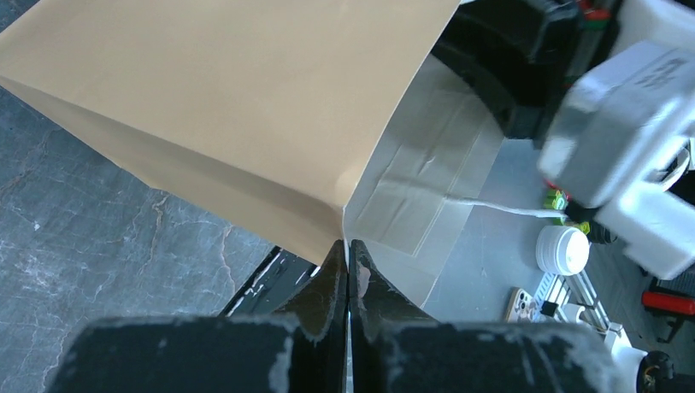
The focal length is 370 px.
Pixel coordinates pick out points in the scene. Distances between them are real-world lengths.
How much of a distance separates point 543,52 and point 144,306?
344 millimetres

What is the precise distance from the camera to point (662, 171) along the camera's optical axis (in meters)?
0.114

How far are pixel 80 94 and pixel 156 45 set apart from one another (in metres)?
0.039

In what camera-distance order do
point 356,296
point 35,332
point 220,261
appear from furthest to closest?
point 220,261 > point 35,332 > point 356,296

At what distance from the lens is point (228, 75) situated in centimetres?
13.9

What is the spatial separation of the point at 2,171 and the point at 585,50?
0.363 metres

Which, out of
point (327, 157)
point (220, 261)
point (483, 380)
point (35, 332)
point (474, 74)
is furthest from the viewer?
point (220, 261)

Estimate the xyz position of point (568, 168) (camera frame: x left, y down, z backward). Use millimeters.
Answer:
(-73, -9, -120)

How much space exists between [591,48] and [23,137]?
0.357 metres

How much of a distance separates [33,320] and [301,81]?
0.965ft

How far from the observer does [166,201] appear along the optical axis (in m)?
0.327

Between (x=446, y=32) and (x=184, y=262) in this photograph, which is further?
(x=184, y=262)

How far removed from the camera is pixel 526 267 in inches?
26.51

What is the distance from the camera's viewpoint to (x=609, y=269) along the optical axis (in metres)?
3.028

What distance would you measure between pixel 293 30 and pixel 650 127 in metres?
0.120

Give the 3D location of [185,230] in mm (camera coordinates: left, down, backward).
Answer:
(147, 31, -337)

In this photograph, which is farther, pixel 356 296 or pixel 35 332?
pixel 35 332

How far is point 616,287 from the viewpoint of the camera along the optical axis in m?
3.097

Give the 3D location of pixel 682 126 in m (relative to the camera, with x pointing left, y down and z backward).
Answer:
(-0.094, -0.020, -0.101)

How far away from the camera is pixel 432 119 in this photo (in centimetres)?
22.5

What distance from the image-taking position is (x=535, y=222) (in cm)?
68.9

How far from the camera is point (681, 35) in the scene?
0.112 meters
